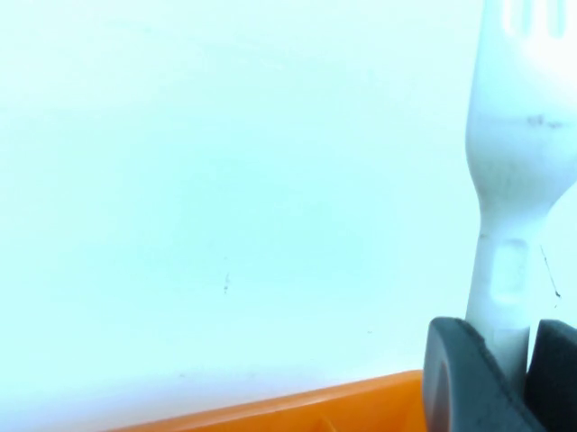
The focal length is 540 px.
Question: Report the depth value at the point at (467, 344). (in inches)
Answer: 3.8 inches.

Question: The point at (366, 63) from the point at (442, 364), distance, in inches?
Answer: 9.6 inches.

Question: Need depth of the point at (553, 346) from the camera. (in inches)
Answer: 4.0 inches.

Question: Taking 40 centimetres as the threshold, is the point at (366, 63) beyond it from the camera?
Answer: No.

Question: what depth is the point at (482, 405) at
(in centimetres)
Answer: 7.9 centimetres.

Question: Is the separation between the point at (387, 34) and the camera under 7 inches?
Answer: No.

